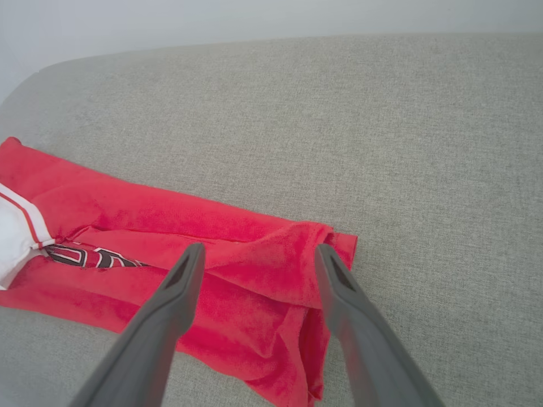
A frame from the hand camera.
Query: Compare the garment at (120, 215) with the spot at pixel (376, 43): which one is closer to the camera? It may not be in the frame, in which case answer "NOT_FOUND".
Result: The garment at (120, 215)
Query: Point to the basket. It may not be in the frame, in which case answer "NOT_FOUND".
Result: NOT_FOUND
